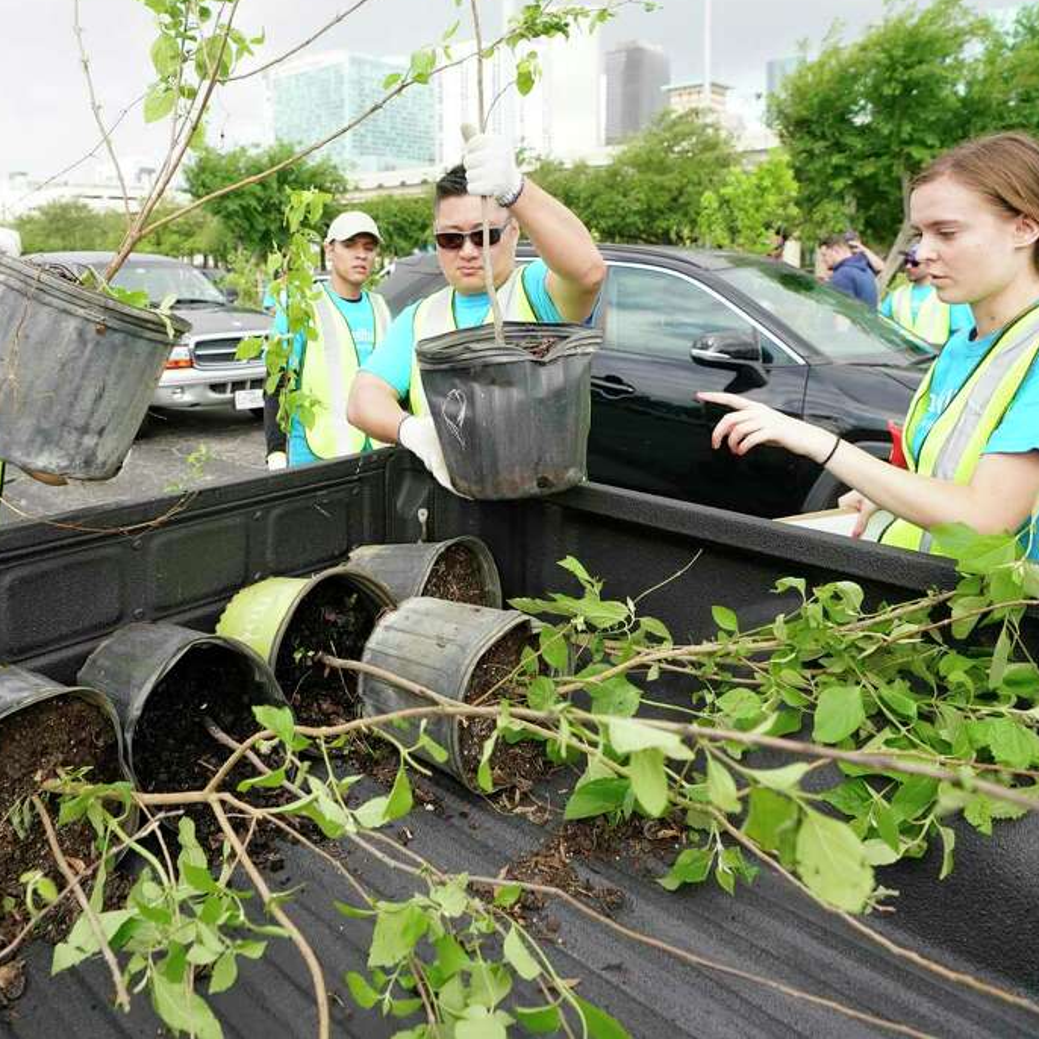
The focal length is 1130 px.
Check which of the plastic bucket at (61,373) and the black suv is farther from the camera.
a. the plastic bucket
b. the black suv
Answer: b
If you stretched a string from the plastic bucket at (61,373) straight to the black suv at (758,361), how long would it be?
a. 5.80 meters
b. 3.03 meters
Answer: b
